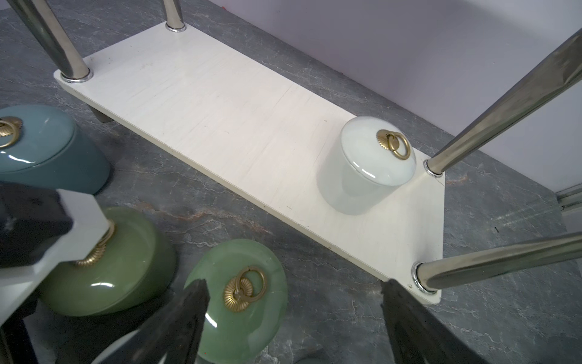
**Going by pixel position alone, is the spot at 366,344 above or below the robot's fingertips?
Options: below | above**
below

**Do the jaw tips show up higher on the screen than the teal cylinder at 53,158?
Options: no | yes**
no

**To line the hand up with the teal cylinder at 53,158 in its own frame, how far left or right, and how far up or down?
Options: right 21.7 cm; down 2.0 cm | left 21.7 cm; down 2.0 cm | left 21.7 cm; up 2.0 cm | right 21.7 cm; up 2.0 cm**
left 21.7 cm; up 2.0 cm

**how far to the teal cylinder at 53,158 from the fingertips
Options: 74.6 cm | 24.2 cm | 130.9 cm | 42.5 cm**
24.2 cm

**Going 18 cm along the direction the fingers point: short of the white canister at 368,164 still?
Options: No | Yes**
No

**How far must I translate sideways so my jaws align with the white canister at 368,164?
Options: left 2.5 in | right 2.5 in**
right 2.5 in

